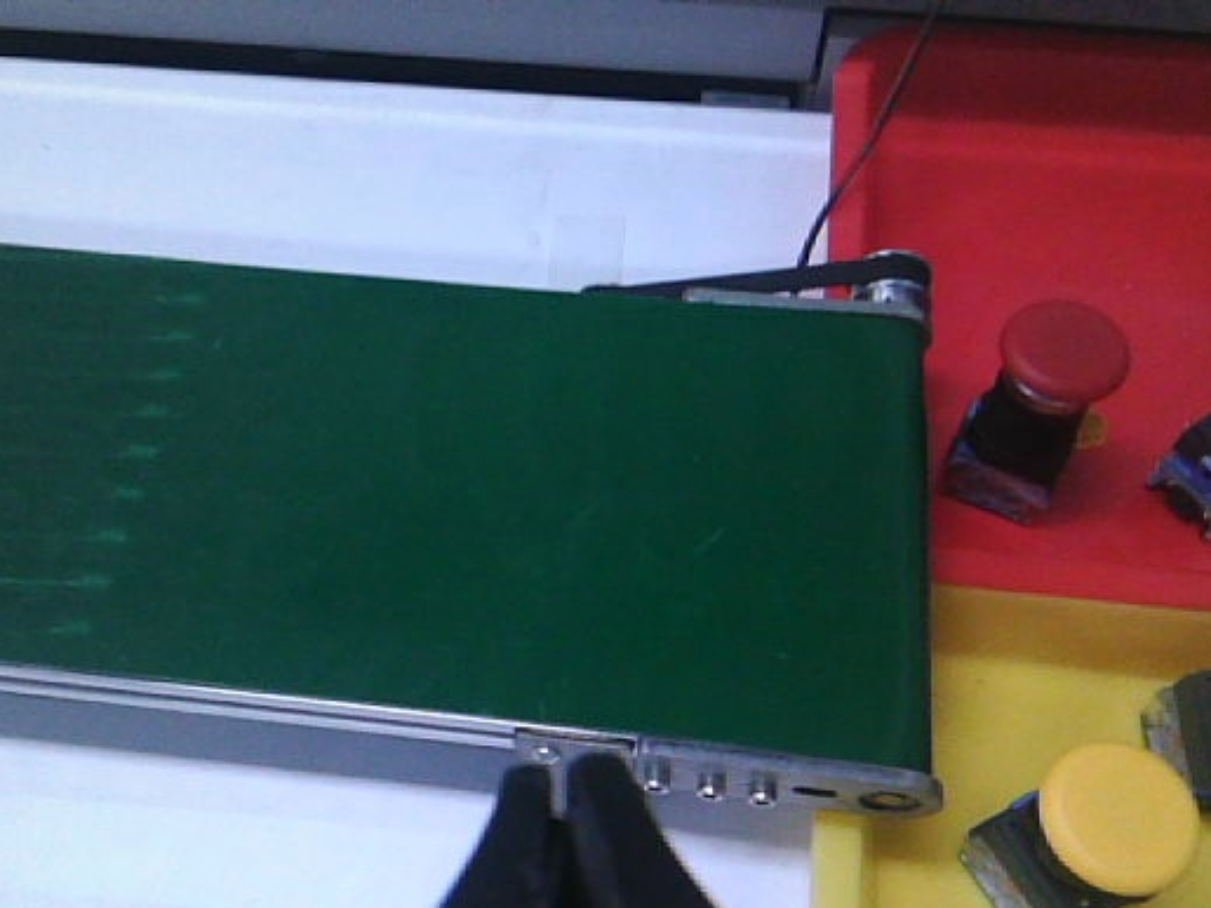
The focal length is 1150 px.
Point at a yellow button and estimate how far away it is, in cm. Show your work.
Position in the image: (1118, 812)
Edges: (1119, 744), (1119, 892)
Size in the image = 892 - 744 = 148 px
Actual size ~ 3.6 cm
Depth = focal length * actual size / size in the image = 1150 * 3.6 / 148 = 28.0 cm
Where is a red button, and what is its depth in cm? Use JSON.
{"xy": [1066, 354], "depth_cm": 34.7}
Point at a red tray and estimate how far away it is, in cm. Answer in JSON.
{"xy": [1129, 175], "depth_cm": 48.2}
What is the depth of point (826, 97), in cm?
50.8
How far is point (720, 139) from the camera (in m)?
0.51
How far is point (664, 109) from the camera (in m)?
0.52
